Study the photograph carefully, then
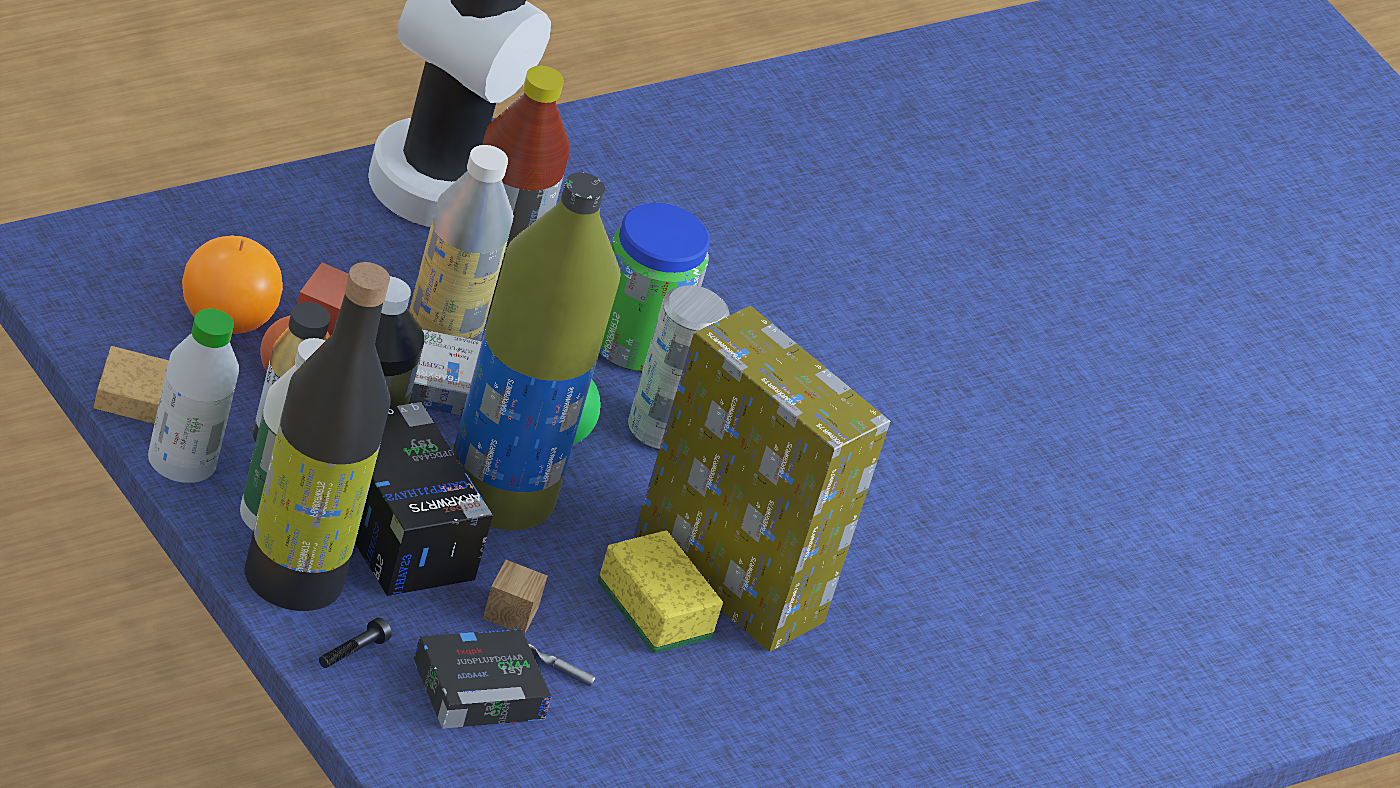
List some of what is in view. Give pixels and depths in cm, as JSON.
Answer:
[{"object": "box", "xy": [482, 678], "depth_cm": 459.1}, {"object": "bolt", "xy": [372, 634], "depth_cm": 461.8}]

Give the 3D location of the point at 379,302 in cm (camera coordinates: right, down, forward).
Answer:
(-23.2, -6.6, 447.9)

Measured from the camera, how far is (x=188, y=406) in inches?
183.82

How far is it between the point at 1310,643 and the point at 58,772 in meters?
1.126

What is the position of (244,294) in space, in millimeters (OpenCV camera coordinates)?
(-354, -77, 4813)

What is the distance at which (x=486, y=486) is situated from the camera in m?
4.736

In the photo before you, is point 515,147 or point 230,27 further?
point 230,27

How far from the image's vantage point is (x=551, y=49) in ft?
20.453

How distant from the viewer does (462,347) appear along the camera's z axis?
15.989 feet

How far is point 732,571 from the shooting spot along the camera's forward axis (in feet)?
15.485

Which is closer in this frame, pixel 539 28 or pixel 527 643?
pixel 527 643

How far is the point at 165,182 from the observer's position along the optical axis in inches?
233.79

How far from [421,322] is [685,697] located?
16.54 inches

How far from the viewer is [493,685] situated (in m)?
4.588

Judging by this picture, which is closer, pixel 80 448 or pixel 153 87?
pixel 80 448

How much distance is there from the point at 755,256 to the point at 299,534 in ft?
2.095

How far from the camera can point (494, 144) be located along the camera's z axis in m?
4.864

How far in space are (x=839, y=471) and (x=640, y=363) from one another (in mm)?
352
